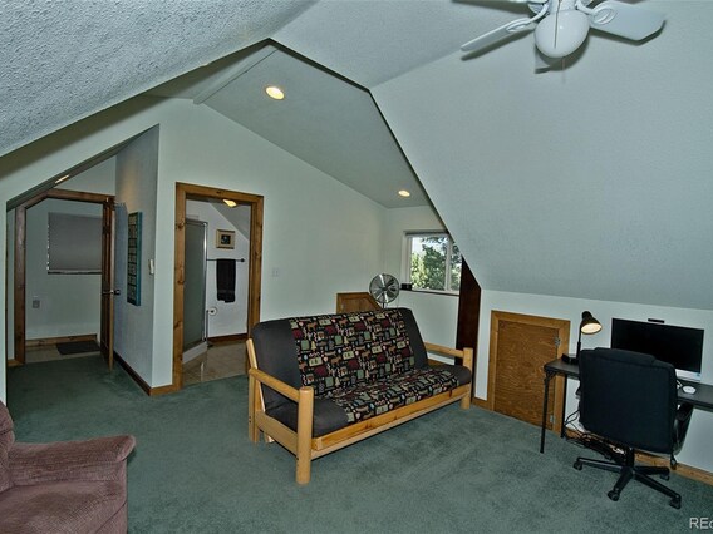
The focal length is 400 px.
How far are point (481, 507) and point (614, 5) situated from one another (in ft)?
8.44

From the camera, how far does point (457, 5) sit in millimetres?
1924

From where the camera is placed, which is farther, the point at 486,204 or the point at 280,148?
the point at 280,148

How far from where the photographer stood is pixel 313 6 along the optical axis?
7.13 feet

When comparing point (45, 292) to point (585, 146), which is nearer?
point (585, 146)

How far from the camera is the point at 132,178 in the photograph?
464cm

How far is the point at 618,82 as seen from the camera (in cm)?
194

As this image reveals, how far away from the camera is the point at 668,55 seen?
1.75 meters

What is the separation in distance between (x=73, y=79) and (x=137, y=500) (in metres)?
2.23

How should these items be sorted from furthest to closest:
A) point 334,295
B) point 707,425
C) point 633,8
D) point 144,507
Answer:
point 334,295 > point 707,425 > point 144,507 > point 633,8

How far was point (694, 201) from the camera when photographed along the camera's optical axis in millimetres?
2219

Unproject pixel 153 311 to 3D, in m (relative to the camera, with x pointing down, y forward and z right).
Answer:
(0.44, 3.99, -2.00)

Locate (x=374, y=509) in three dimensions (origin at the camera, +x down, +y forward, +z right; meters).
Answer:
(1.42, 2.33, 0.11)

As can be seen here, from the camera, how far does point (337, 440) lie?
107 inches

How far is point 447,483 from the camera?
8.57 ft

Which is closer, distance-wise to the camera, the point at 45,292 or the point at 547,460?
the point at 547,460

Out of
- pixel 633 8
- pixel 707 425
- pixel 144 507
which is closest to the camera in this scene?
pixel 633 8

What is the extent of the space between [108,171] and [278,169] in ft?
7.93

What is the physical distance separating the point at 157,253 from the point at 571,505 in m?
3.99

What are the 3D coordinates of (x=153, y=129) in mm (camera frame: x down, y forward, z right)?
(-1372, 4035, -2018)

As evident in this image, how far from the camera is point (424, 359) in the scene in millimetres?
4003

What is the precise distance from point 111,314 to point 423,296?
387 cm

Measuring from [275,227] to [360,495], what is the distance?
10.5 ft
